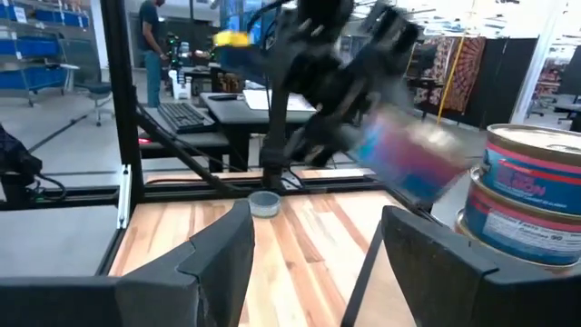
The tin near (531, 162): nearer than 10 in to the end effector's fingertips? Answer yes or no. yes
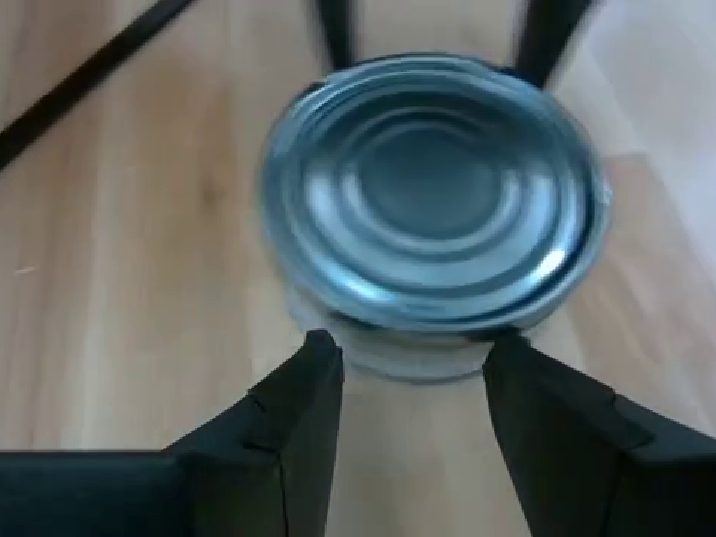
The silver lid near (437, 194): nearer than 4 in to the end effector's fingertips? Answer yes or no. yes
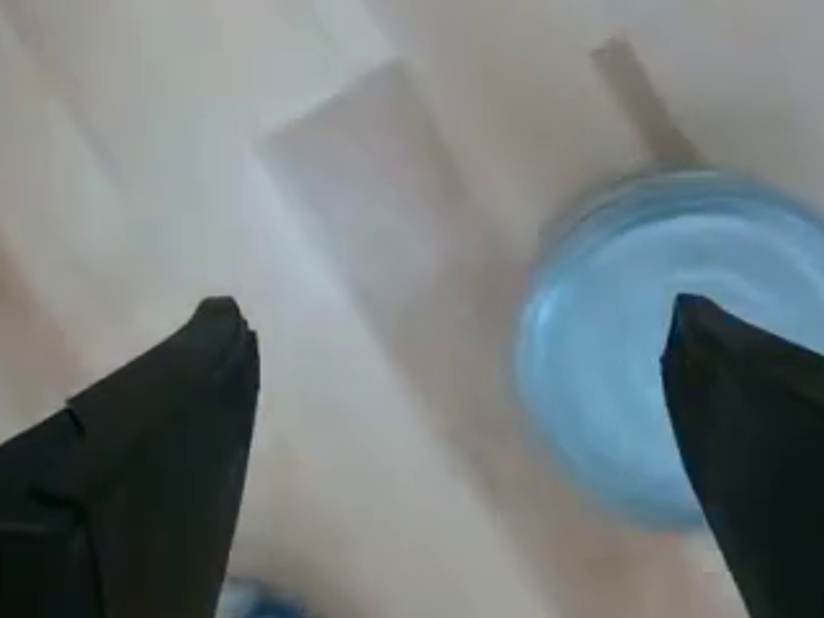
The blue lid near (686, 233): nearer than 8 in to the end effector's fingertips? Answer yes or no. yes
